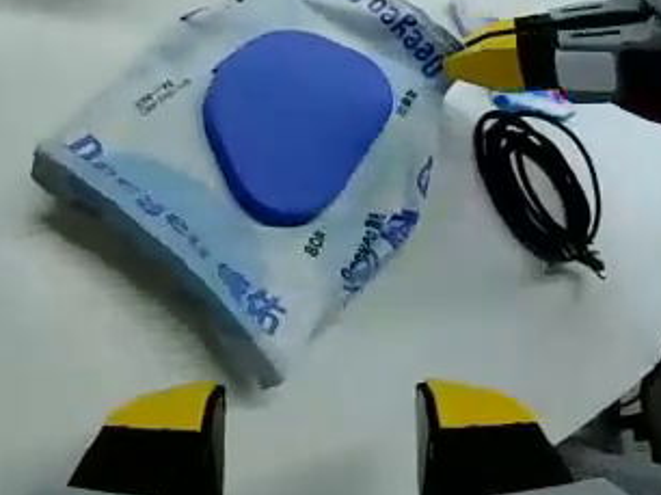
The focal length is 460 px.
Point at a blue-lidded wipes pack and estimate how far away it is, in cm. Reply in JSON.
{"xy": [132, 158], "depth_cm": 14.2}
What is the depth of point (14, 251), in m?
0.119
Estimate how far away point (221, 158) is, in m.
0.162
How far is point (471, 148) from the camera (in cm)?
26.5
